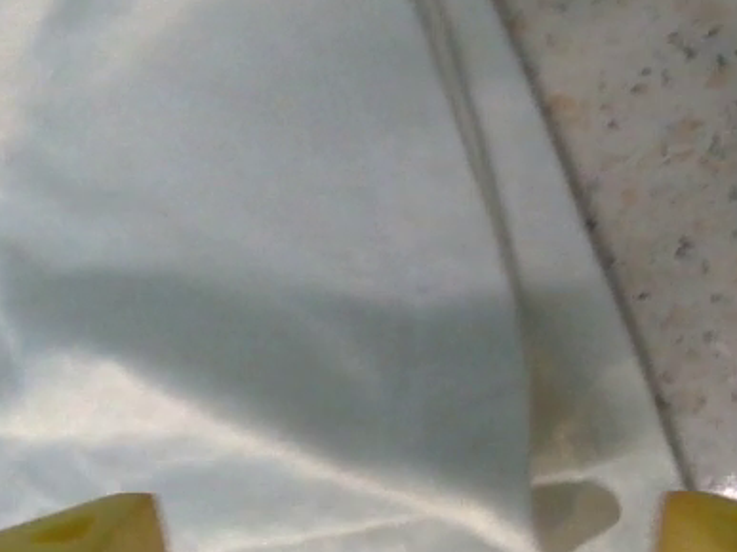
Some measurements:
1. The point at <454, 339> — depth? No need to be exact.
Somewhere near 0.15 m.
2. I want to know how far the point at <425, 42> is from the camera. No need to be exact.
It's roughly 0.14 m from the lens.
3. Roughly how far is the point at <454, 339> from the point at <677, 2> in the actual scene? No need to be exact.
~0.07 m
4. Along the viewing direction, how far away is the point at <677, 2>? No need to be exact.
0.12 m, roughly.
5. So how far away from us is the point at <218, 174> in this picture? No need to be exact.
Maybe 0.16 m.
